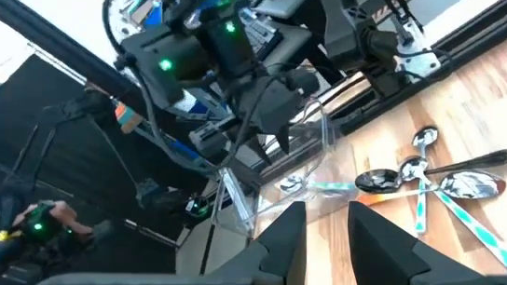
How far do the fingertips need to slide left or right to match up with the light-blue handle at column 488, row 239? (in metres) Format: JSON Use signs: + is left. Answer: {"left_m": -0.185}
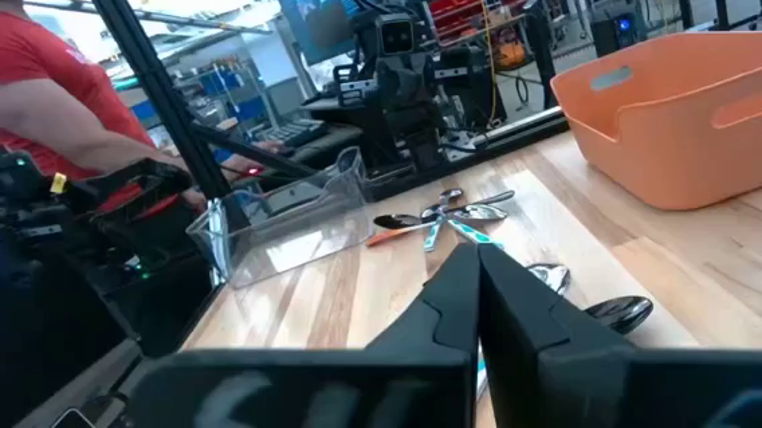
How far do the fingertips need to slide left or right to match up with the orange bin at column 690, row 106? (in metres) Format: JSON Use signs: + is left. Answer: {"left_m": -0.204}
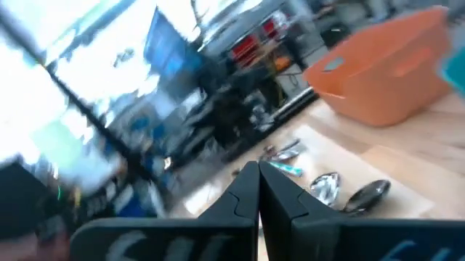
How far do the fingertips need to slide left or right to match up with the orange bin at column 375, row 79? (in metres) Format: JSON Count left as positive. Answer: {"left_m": -0.207}
